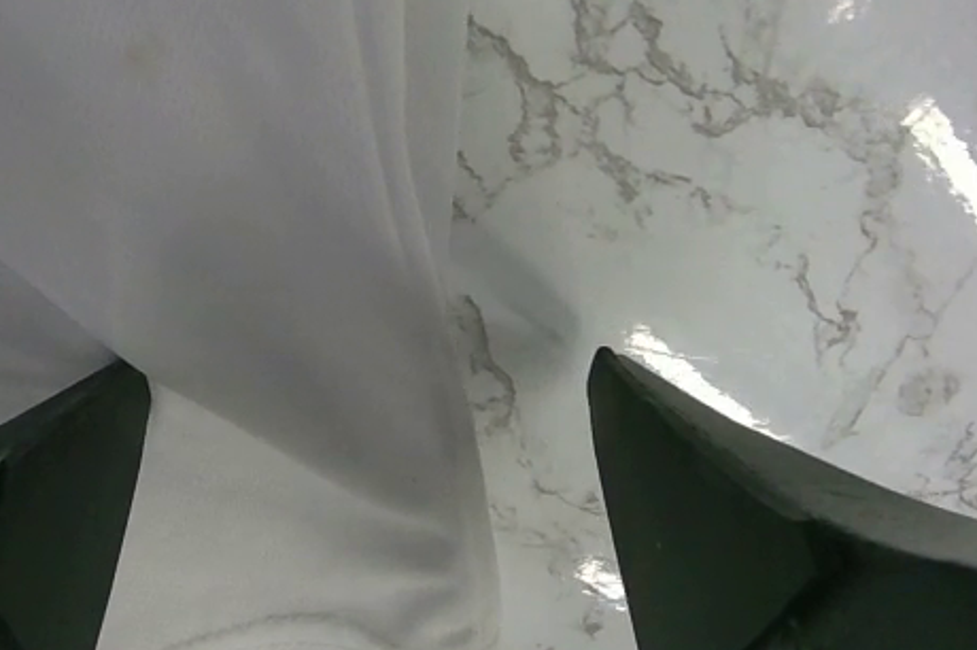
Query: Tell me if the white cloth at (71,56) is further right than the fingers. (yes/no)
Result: No.
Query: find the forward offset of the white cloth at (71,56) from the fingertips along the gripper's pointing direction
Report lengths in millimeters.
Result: About 21 millimeters.
